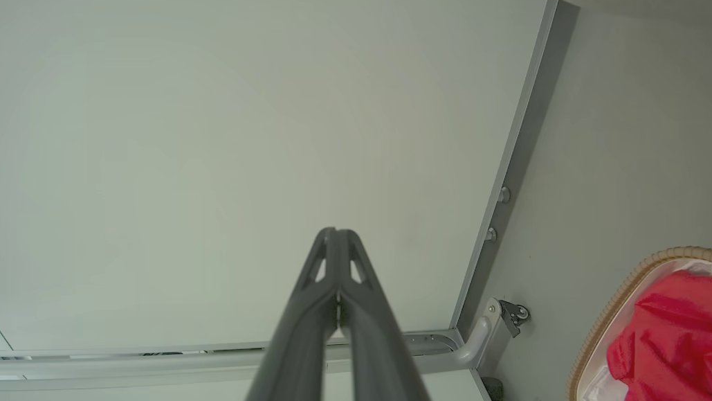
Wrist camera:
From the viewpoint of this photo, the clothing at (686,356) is 0.313 m away.
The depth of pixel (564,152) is 0.655 m.
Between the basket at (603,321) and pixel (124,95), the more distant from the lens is pixel (124,95).
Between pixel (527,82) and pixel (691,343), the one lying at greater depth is pixel (527,82).
